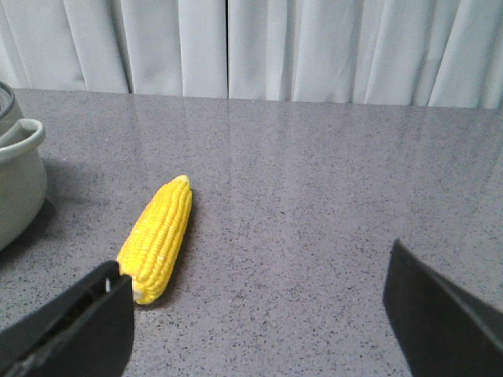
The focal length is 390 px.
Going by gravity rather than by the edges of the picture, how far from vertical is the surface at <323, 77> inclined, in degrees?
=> 1°
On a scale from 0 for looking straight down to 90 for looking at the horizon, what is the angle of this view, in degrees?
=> 55°
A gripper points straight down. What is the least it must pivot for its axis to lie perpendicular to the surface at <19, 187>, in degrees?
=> 88°
